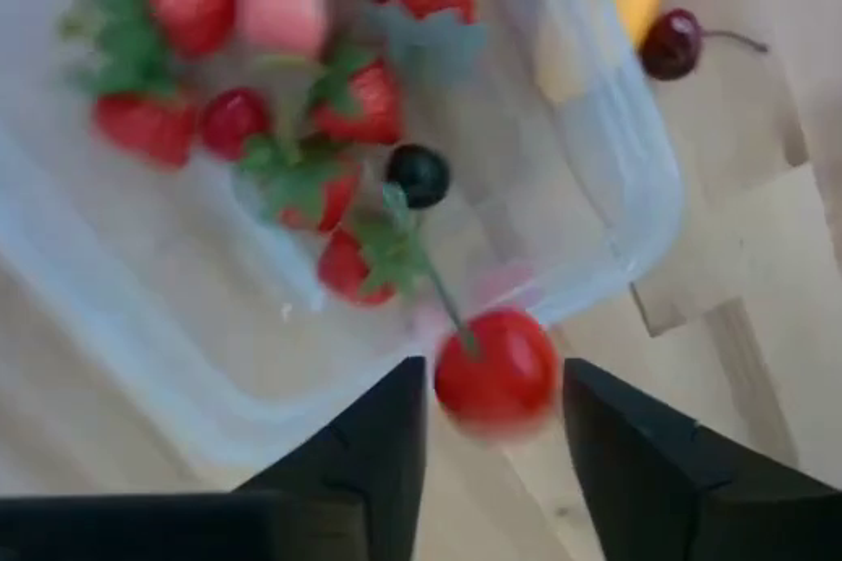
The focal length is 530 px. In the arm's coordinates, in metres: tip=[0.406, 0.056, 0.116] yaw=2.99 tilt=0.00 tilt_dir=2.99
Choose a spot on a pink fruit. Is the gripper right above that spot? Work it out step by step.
Pink fruit: at (283, 23)
Going straight down, the gripper lands at: (509, 380)
Offset right in the picture ≈ -0.065 m
Offset up in the picture ≈ 0.076 m
Picture right, in the arm's axes = (cos(yaw), sin(yaw)) = (cos(2.99), sin(2.99)) = (-0.989, 0.151)
Picture up, in the arm's axes = (-sin(yaw), cos(yaw)) = (-0.151, -0.989)
Move = offset right * picture right + offset up * picture up = -0.065 * (-0.989, 0.151) + 0.076 * (-0.151, -0.989) = (0.053, -0.085) m
New position = tip + move = (0.406, 0.056) + (0.053, -0.085) = (0.459, -0.029) m
Length of the move = sqrt(0.053^2 + (-0.085)^2) = 0.100 m
Lined up (within 0.02 m)? 0.100 >= 0.02, so no
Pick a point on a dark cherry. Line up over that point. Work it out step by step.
Dark cherry: at (419, 169)
Going straight down, the gripper lands at: (509, 380)
Offset right in the picture ≈ -0.025 m
Offset up in the picture ≈ 0.030 m
Picture right, in the arm's axes = (cos(yaw), sin(yaw)) = (cos(2.99), sin(2.99)) = (-0.989, 0.151)
Picture up, in the arm's axes = (-sin(yaw), cos(yaw)) = (-0.151, -0.989)
Move = offset right * picture right + offset up * picture up = -0.025 * (-0.989, 0.151) + 0.030 * (-0.151, -0.989) = (0.020, -0.033) m
New position = tip + move = (0.406, 0.056) + (0.020, -0.033) = (0.426, 0.023) m
Length of the move = sqrt(0.020^2 + (-0.033)^2) = 0.039 m
Lined up before the move (within 0.02 m)? 0.039 >= 0.02, so no
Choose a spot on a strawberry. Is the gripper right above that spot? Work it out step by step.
Strawberry: at (354, 96)
Going straight down, the gripper lands at: (509, 380)
Offset right in the picture ≈ -0.044 m
Offset up in the picture ≈ 0.055 m
Picture right, in the arm's axes = (cos(yaw), sin(yaw)) = (cos(2.99), sin(2.99)) = (-0.989, 0.151)
Picture up, in the arm's axes = (-sin(yaw), cos(yaw)) = (-0.151, -0.989)
Move = offset right * picture right + offset up * picture up = -0.044 * (-0.989, 0.151) + 0.055 * (-0.151, -0.989) = (0.035, -0.061) m
New position = tip + move = (0.406, 0.056) + (0.035, -0.061) = (0.441, -0.005) m
Length of the move = sqrt(0.035^2 + (-0.061)^2) = 0.070 m
Lined up (within 0.02 m)? 0.070 >= 0.02, so no
